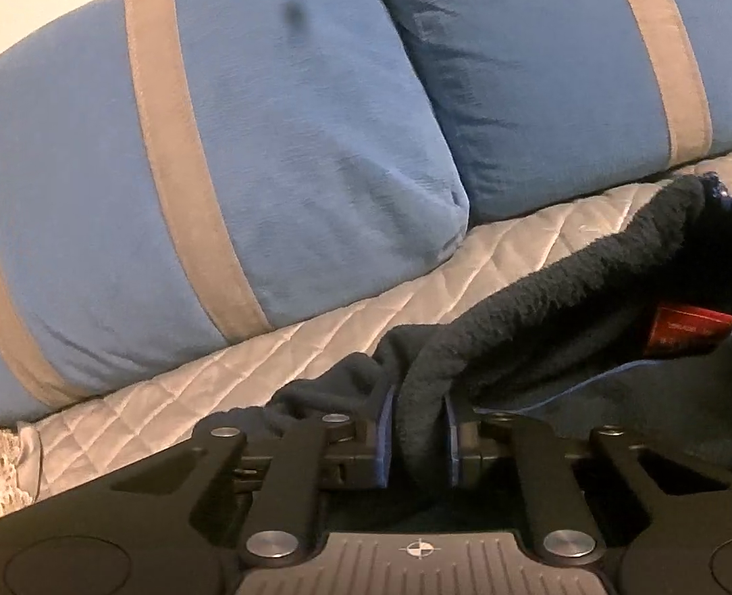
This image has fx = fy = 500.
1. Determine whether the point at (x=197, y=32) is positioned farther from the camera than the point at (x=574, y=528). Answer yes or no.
Yes
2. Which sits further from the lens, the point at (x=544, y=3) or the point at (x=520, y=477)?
The point at (x=544, y=3)
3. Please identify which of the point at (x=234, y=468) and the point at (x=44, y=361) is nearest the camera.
The point at (x=234, y=468)
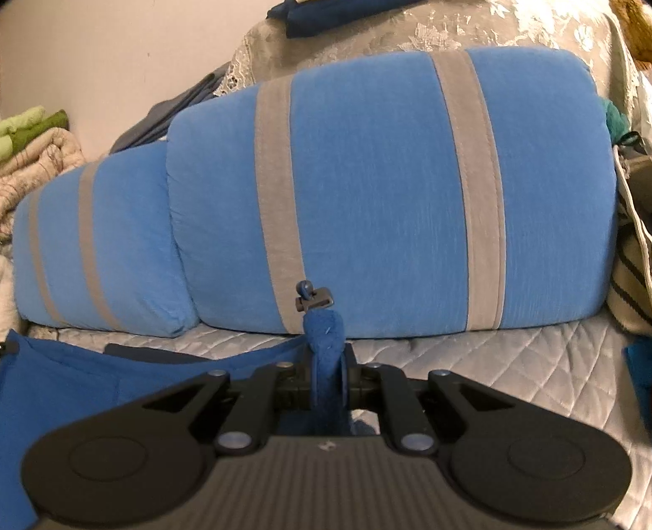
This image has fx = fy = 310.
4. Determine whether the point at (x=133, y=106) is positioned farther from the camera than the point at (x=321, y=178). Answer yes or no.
Yes
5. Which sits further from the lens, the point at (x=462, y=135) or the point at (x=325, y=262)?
The point at (x=325, y=262)
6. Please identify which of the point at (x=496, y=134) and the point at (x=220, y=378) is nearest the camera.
The point at (x=220, y=378)
